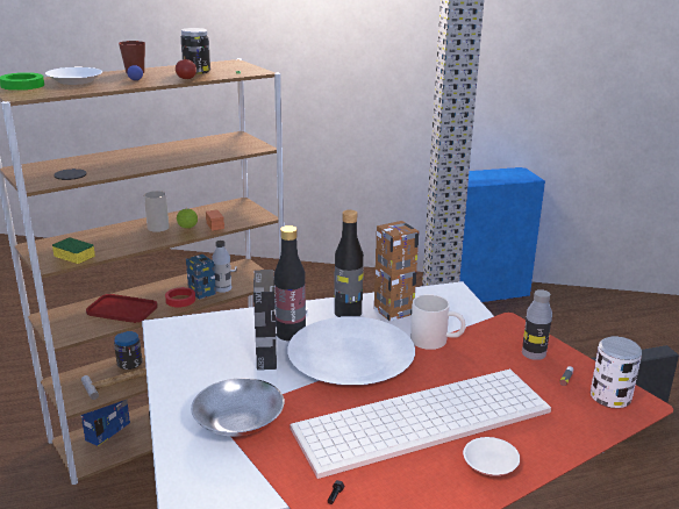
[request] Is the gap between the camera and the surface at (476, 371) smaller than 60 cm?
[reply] No
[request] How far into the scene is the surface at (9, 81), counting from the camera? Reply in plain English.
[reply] Around 207 cm.
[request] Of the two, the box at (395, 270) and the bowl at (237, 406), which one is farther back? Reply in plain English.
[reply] The box is the more distant one.
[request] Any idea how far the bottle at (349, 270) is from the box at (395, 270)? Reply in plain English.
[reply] Roughly 10 cm in a straight line.
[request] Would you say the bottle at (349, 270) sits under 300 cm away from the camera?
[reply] Yes
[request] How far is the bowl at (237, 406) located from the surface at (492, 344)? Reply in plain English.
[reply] Just about 53 cm.
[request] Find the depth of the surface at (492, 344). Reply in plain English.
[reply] Depth: 151 cm.
